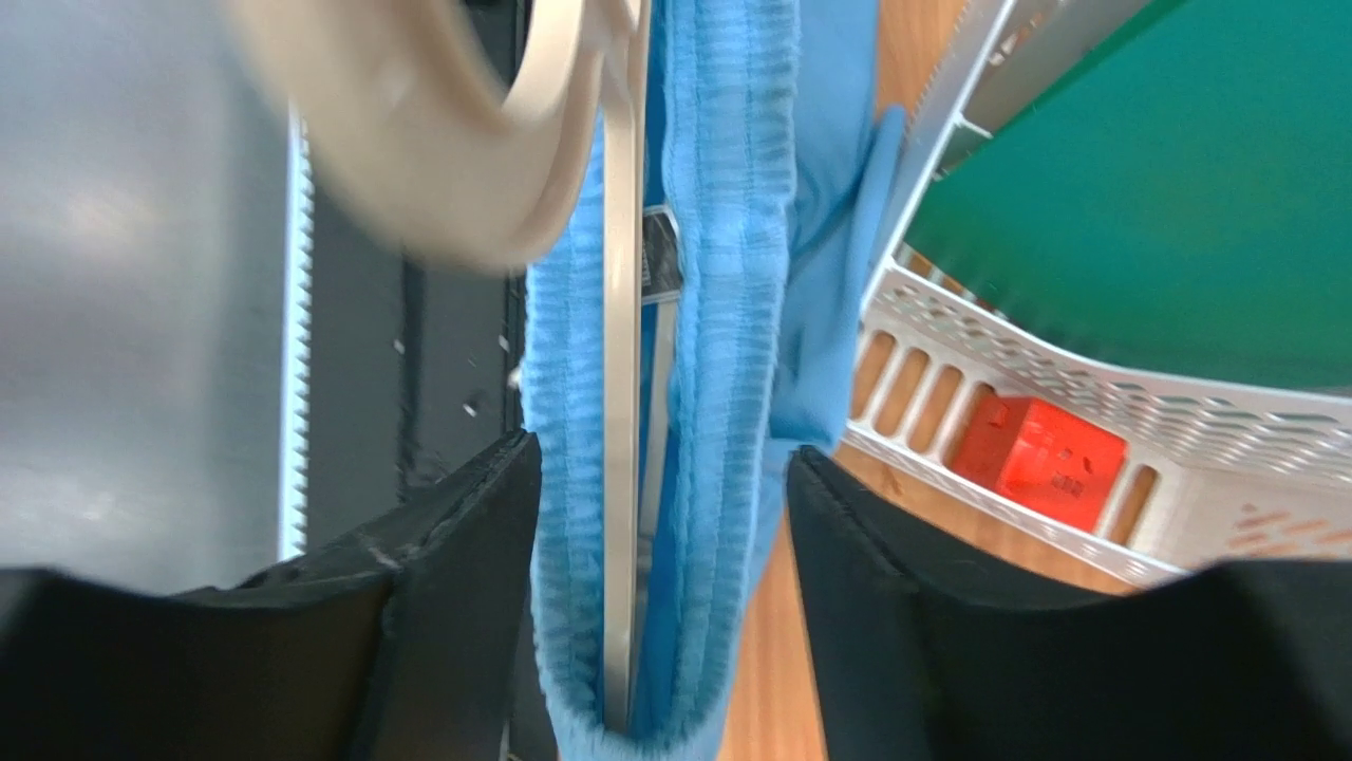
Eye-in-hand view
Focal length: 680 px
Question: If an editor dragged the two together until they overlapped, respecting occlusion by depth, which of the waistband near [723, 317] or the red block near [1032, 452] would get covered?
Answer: the red block

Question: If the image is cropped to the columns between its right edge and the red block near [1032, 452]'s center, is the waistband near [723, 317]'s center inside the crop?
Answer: no

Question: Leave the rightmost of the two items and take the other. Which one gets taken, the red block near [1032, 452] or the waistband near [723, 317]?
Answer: the waistband

